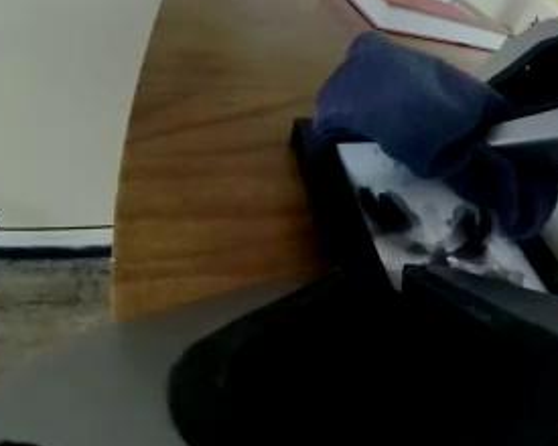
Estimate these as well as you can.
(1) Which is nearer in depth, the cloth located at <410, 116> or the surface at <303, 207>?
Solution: cloth located at <410, 116>
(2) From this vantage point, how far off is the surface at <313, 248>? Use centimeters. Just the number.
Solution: 13.1
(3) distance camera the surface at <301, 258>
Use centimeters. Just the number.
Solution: 12.7
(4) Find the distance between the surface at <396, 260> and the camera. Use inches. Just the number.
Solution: 4.8
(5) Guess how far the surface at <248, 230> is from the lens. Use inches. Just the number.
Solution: 5.2
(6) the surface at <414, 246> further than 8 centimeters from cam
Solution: Yes.
